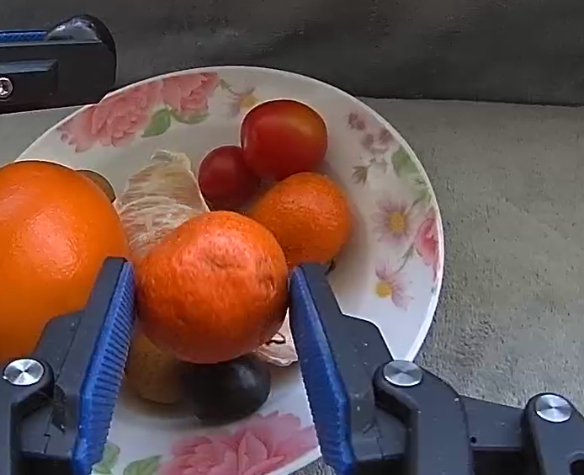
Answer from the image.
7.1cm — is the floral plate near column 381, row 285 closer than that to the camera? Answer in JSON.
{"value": false}

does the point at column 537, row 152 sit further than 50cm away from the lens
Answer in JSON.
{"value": false}

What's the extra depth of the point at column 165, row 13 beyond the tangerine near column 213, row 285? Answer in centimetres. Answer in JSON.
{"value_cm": 11.6}

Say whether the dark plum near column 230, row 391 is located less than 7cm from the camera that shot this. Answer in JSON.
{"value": false}

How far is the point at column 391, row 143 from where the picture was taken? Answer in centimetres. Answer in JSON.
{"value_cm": 19.0}

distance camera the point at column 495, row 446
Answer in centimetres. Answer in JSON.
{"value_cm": 7.5}

